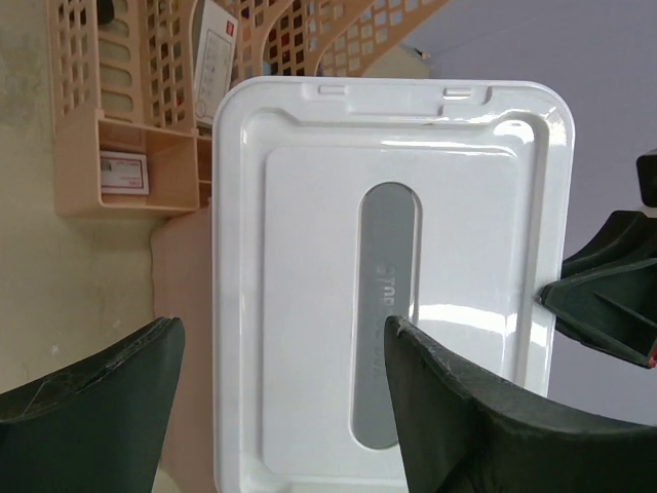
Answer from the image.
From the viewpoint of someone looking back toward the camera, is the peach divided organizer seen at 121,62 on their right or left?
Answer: right
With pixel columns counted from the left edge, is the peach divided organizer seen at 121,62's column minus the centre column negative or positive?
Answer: negative
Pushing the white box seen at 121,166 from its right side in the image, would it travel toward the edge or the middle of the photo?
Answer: the edge
